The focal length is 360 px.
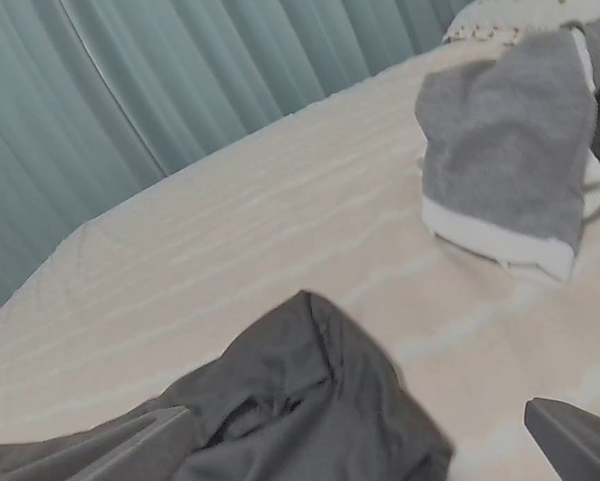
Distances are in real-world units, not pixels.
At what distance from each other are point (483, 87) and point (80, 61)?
1675 mm

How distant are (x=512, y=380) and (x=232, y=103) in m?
1.491

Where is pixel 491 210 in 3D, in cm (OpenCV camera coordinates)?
(13.5, -2.1, 23.4)

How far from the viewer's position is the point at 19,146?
1548 mm

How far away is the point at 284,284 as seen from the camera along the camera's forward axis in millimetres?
348

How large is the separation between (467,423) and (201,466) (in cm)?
16.8

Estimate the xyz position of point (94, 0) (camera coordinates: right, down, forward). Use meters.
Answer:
(-0.866, -0.957, 1.218)

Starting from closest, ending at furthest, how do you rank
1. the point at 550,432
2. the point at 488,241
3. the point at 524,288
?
the point at 550,432 < the point at 524,288 < the point at 488,241

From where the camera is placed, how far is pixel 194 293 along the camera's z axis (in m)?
0.424

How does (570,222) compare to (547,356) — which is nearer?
(547,356)

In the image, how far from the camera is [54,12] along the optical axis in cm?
123.3

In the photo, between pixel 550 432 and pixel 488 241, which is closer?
pixel 550 432

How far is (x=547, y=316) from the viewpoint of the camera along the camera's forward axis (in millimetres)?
183

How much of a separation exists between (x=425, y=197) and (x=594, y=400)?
20.9 cm

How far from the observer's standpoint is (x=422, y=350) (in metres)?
0.213

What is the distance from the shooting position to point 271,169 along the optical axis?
0.693 m

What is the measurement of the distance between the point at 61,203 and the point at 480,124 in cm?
201.2

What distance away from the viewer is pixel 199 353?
32.5 centimetres

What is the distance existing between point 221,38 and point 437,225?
4.482 ft

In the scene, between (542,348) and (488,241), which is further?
(488,241)

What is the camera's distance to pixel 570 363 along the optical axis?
15.4 centimetres

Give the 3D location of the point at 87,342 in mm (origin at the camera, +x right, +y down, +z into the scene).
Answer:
(-300, 141, 467)

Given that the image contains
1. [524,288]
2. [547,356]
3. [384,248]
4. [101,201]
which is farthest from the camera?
[101,201]
